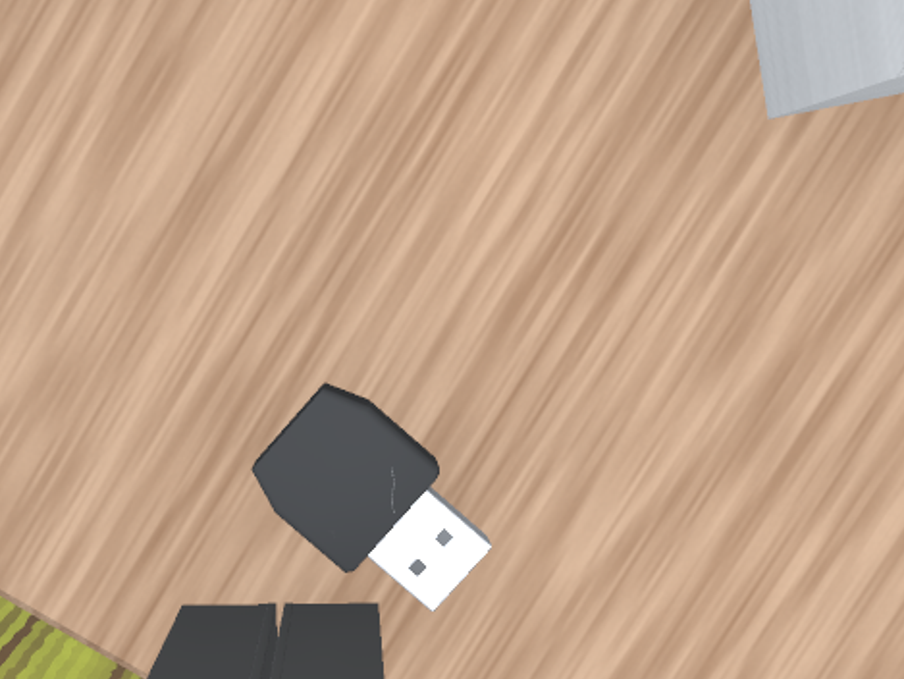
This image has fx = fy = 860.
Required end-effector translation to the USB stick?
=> 0.5 inches right, then 1.0 inches up, then 0.1 inches back
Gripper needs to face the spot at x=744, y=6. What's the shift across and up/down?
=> 2.4 inches right, then 3.5 inches up
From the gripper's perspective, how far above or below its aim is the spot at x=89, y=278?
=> 2.1 inches up
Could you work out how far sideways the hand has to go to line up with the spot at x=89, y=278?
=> 1.0 inches left
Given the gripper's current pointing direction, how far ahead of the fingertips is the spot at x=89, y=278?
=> 0.2 inches
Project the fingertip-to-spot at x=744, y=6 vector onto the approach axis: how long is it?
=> 0.2 inches
